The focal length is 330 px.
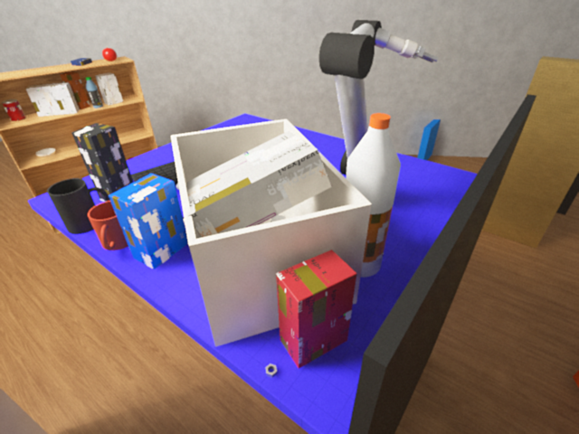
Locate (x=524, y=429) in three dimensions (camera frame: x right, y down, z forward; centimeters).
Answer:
(87.6, 79.5, 124.4)

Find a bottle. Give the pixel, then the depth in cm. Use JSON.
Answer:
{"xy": [375, 185], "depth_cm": 54.3}

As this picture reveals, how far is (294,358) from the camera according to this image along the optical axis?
0.515 metres

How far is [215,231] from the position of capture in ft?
1.606

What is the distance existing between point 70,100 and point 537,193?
2.774 meters

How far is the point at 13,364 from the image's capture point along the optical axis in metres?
1.492

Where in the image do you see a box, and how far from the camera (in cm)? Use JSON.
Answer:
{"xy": [315, 306], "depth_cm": 44.7}

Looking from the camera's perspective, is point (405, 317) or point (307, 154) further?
point (307, 154)

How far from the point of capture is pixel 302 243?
0.483 m

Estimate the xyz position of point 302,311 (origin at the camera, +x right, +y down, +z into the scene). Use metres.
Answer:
(0.017, 0.124, 0.438)

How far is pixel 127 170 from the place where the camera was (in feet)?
2.929

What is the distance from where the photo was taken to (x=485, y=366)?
1.445 metres

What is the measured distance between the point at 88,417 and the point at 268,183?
1.398m

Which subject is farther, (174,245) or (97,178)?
(97,178)

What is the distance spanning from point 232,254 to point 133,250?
1.169 feet

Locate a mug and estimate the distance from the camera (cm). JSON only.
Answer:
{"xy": [107, 227], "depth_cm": 70.1}

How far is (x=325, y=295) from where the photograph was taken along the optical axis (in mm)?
446

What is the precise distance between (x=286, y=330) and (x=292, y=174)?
23.5cm

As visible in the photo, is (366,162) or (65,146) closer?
(366,162)

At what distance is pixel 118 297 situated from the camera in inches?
70.81
